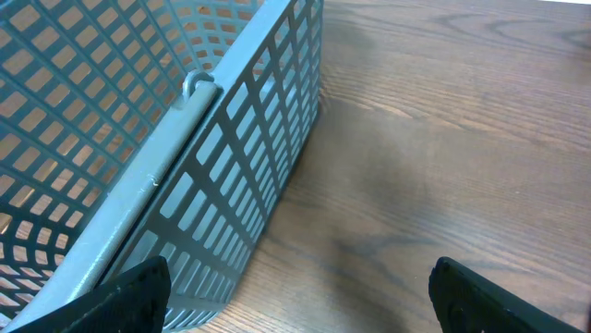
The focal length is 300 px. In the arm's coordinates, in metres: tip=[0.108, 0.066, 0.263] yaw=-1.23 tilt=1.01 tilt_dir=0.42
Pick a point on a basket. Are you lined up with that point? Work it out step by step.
Basket: pixel (159, 89)
Going straight down, the gripper lands at: (324, 328)
Offset right in the image ≈ -0.232 m
Offset up in the image ≈ 0.308 m
Image right, in the arm's axes = (cos(yaw), sin(yaw)) = (cos(-1.23), sin(-1.23)) = (0.334, -0.942)
Image up, in the arm's axes = (-sin(yaw), cos(yaw)) = (0.942, 0.334)
Move = offset right × image right + offset up × image up = -0.232 × (0.334, -0.942) + 0.308 × (0.942, 0.334) = (0.213, 0.321) m
Target = tip + move = (0.108, 0.066) + (0.213, 0.321) = (0.321, 0.387) m
Length of the move = √(0.213² + 0.321²) = 0.385 m
Lined up (within 0.02 m)? 0.385 ≥ 0.02, so no
